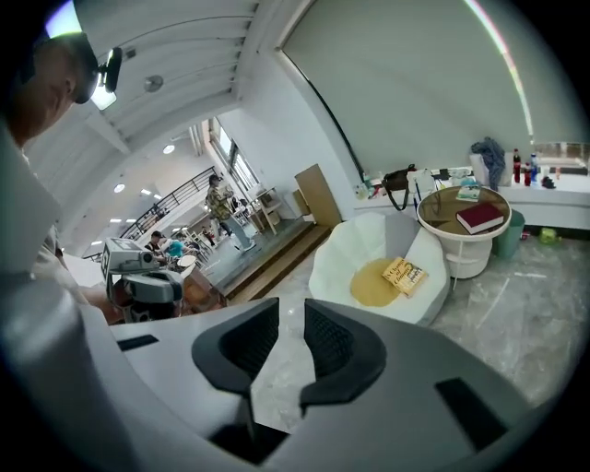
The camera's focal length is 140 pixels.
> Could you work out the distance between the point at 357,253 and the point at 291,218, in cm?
Somewhere around 213.0 centimeters.
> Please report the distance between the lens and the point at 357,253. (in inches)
The depth is 40.0 inches.
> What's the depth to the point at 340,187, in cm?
169.4 centimeters, roughly.
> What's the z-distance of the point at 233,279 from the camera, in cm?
The depth is 201.9 centimeters.
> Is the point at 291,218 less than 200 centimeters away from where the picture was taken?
no
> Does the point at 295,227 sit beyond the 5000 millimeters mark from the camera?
no
